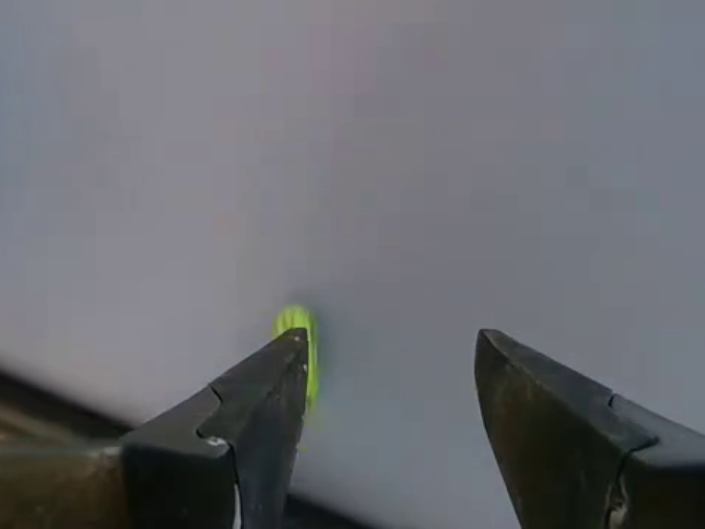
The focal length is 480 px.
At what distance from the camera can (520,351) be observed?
0.09 metres

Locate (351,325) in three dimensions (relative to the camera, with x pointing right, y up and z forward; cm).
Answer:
(-0.1, -2.6, 20.4)

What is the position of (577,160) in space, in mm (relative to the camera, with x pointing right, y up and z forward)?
(82, 38, 176)

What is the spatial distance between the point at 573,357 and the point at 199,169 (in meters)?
0.17

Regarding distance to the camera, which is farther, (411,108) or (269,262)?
(269,262)

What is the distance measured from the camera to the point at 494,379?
0.312 ft

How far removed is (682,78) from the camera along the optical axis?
16.5 cm

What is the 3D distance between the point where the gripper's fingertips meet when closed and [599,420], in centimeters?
5.2

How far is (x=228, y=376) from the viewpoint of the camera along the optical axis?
0.253ft

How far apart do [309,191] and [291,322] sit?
5.6 cm

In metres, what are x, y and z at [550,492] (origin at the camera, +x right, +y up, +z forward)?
(0.032, -0.037, 0.076)

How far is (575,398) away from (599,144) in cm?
13.2

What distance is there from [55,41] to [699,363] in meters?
0.28

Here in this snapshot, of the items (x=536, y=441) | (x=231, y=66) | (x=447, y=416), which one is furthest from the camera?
(x=447, y=416)

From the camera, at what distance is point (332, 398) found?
0.22 metres

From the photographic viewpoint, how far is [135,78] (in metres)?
0.17

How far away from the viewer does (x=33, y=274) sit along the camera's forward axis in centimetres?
19.9

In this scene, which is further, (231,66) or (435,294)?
(435,294)

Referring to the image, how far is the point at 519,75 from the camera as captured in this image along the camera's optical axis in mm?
166

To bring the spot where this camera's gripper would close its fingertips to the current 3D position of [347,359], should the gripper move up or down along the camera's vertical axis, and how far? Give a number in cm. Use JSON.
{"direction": "down", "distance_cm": 2.2}

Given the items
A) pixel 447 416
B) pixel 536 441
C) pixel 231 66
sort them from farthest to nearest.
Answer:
pixel 447 416 → pixel 231 66 → pixel 536 441

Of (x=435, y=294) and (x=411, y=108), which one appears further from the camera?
(x=435, y=294)

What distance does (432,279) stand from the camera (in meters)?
0.20

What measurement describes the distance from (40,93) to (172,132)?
51 millimetres

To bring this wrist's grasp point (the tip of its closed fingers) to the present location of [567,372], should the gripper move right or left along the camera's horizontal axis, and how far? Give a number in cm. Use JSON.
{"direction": "right", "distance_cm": 3.2}

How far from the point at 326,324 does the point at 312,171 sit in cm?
6.6

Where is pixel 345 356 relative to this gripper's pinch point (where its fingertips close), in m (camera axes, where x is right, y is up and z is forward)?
(-0.009, -0.020, 0.100)
